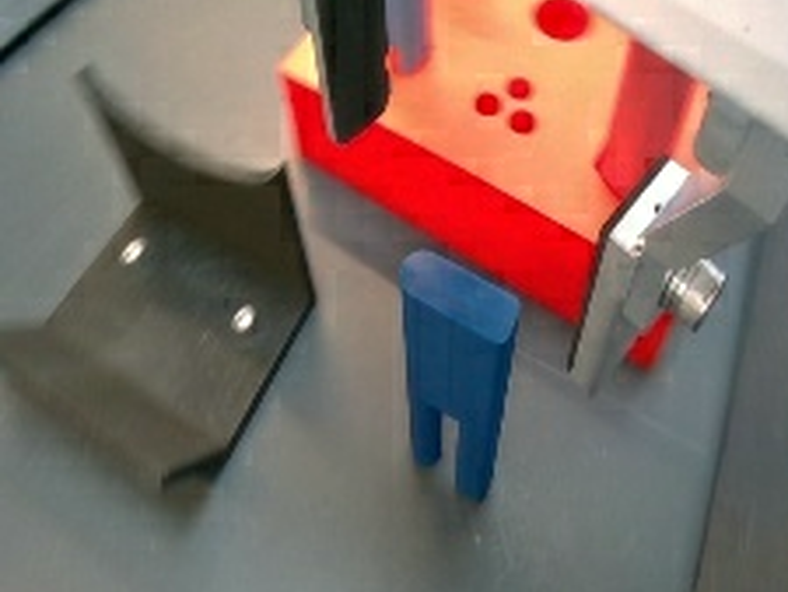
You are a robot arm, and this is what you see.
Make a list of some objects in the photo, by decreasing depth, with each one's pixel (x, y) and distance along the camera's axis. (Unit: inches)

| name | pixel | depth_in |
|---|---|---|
| black metal bracket | [166, 348] | 10.8 |
| blue plastic peg | [460, 327] | 6.7 |

